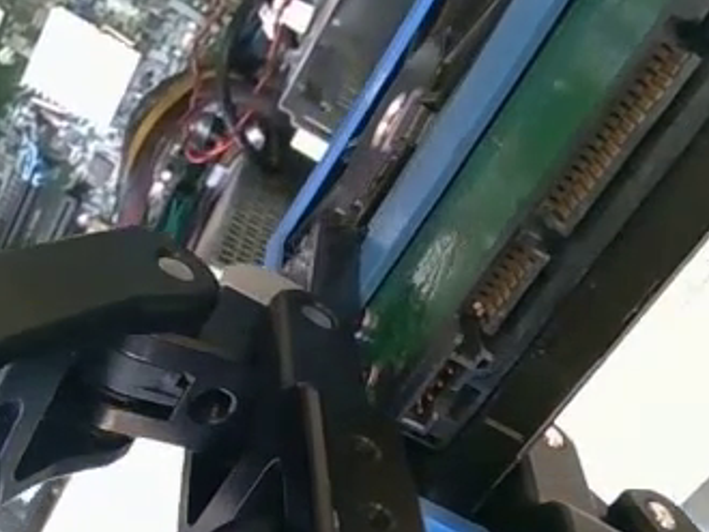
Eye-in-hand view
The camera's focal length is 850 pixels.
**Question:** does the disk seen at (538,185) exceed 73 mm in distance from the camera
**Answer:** Yes

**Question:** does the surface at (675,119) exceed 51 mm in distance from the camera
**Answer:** Yes

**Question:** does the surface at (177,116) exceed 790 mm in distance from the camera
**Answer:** No

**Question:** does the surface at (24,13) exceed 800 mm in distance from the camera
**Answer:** No

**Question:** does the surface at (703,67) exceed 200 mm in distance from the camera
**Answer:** No

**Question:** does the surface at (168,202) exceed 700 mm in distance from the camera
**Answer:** No

